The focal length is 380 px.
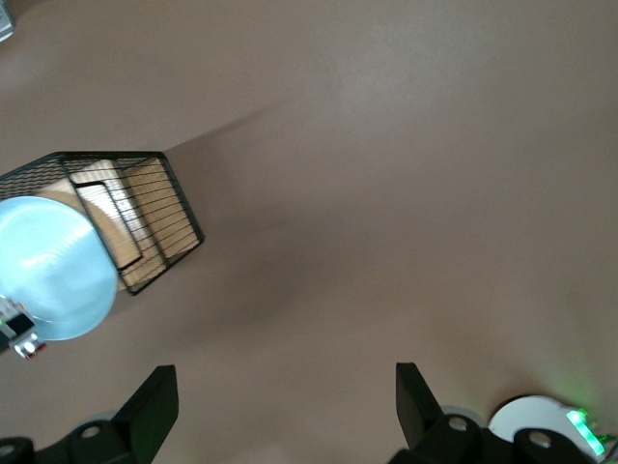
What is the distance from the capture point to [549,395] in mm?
667

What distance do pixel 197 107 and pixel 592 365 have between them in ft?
2.619

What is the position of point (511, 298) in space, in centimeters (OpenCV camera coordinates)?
(33.8, 10.9, 62.9)

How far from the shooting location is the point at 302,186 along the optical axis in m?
0.599

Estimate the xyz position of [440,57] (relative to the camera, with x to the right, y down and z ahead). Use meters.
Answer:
(0.190, -0.259, 0.546)

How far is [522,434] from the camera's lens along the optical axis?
98 mm

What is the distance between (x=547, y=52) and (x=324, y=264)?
0.458 m

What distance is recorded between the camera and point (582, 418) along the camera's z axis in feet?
2.148

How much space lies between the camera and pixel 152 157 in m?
0.558

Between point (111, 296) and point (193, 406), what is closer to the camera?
point (111, 296)

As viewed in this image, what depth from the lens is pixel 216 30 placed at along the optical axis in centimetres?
55.0

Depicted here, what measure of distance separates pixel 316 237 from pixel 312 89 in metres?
0.231

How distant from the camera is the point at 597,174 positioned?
0.575 m

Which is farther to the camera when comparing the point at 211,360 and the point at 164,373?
the point at 211,360

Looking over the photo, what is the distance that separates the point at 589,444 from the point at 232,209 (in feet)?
2.289

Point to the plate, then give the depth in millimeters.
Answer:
(48,266), 461 millimeters

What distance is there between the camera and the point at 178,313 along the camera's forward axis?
66.1 centimetres

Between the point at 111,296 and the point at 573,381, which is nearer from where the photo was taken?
the point at 111,296
